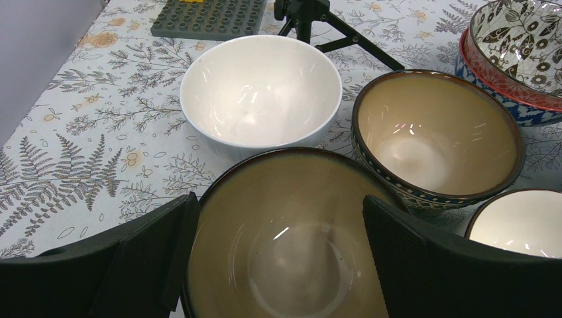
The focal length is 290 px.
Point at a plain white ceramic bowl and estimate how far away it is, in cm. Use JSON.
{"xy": [260, 89], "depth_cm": 24.8}
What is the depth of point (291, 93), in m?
0.250
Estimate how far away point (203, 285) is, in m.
0.139
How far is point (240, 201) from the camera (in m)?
0.172
